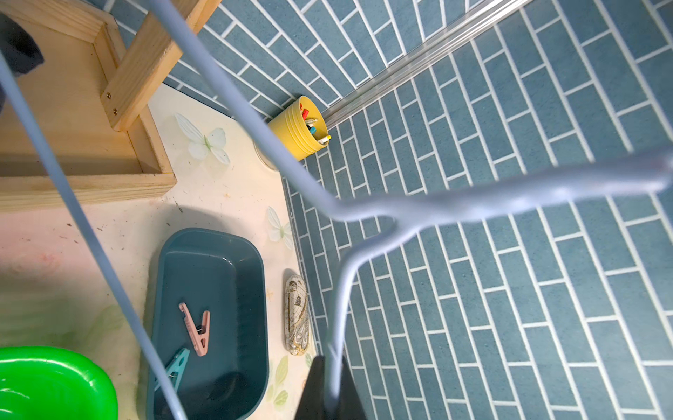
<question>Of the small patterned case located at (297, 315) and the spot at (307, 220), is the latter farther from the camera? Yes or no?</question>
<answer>Yes.</answer>
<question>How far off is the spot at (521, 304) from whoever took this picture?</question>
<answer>Approx. 43.2 centimetres.</answer>
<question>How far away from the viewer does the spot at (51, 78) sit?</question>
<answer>Approx. 29.3 centimetres.</answer>
